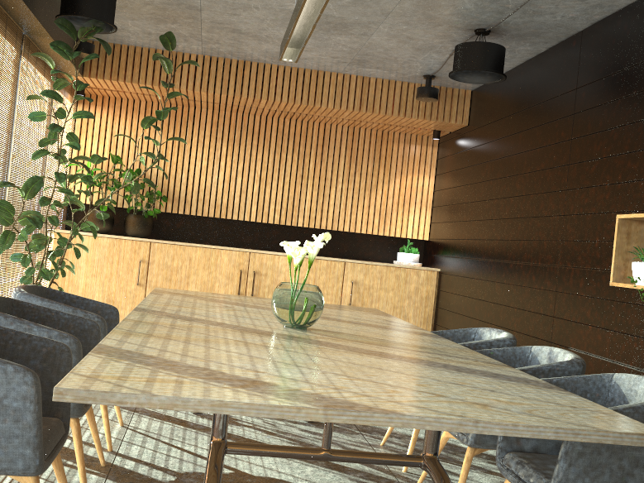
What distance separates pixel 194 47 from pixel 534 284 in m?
4.51

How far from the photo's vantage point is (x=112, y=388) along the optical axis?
6.68 ft

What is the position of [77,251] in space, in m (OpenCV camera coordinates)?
(-2.38, 0.10, 7.03)

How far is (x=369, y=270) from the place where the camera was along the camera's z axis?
943 centimetres

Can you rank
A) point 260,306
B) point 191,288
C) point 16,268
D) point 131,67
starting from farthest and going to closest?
1. point 191,288
2. point 131,67
3. point 16,268
4. point 260,306

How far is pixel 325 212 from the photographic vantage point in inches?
392

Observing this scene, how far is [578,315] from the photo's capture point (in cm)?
600

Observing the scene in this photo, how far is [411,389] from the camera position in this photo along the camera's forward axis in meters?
2.54

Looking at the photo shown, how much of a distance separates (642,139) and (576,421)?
3.65m

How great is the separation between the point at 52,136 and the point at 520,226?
4603 millimetres

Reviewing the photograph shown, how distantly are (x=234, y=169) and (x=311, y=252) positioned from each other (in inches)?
233

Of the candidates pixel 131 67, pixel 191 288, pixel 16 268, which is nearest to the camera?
pixel 16 268

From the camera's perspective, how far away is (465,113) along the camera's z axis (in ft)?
29.7

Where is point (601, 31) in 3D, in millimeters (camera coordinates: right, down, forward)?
(2290, -1727, 6110)

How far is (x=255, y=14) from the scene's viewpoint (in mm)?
6840

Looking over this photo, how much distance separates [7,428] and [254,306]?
8.33ft

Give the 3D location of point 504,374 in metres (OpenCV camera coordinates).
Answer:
(0.77, 0.56, 3.15)

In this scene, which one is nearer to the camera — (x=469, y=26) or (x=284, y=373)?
(x=284, y=373)

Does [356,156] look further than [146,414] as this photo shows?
Yes

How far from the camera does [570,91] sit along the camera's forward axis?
655cm

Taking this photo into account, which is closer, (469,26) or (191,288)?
(469,26)

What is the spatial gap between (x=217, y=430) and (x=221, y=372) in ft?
1.28

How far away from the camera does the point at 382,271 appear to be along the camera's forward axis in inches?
372
